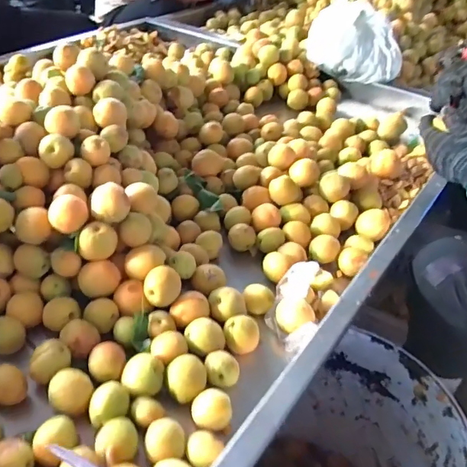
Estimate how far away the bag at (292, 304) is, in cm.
60.0
